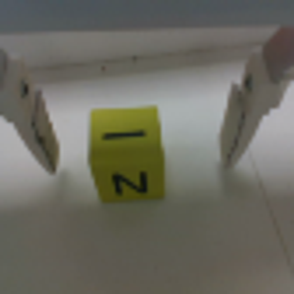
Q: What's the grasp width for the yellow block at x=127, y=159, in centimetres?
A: Around 3.2 cm
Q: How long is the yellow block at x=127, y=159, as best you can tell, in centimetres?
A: Around 4.5 cm
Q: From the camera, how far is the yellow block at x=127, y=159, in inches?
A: Around 6.5 in
